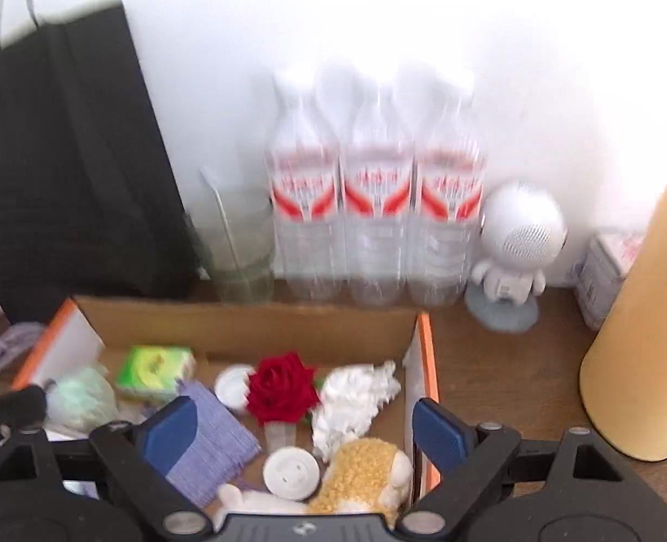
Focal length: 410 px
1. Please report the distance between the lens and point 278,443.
29.1 cm
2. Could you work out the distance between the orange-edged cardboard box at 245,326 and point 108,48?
27.0 cm
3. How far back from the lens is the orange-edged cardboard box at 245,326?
33.5 cm
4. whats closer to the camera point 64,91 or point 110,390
Point 64,91
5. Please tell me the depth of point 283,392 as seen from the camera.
29.4 cm
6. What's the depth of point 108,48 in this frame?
26.4 cm
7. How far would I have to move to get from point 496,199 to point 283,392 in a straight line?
24.6 cm
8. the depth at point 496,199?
34.3 cm
